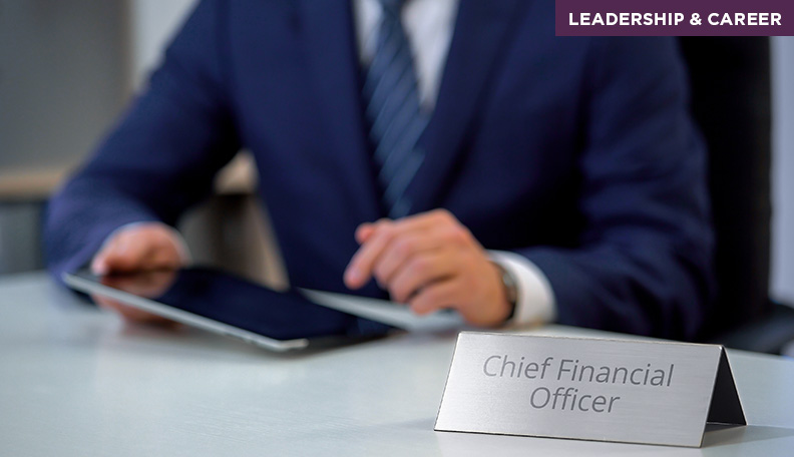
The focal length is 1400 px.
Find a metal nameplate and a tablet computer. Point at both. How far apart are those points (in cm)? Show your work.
Metal nameplate: at (588, 389), depth ≈ 79.1 cm
Tablet computer: at (232, 307), depth ≈ 106.6 cm
Gap across the image ≈ 23.5 cm
Depth gap = 106.6 - 79.1 = 27.5 cm
Straight-line distance = sqrt(gap across the image^2 + depth gap^2) = sqrt(23.5^2 + 27.5^2) = 36.2 cm
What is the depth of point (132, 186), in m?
1.506
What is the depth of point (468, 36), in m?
1.421
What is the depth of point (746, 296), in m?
1.412
